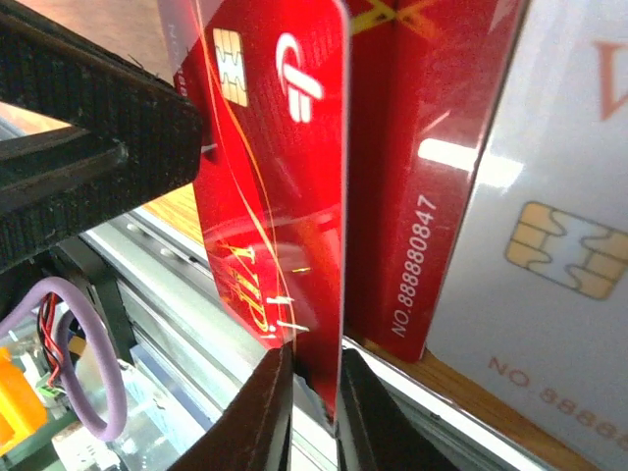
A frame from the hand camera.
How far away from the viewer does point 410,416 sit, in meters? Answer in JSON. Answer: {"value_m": 0.102}
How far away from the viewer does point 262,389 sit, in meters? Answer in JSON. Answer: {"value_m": 0.071}
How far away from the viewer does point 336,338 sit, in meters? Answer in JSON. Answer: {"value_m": 0.071}
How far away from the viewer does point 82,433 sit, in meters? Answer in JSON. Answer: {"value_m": 0.584}
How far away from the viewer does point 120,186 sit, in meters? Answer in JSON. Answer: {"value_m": 0.068}
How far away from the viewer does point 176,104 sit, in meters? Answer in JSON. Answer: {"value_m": 0.068}
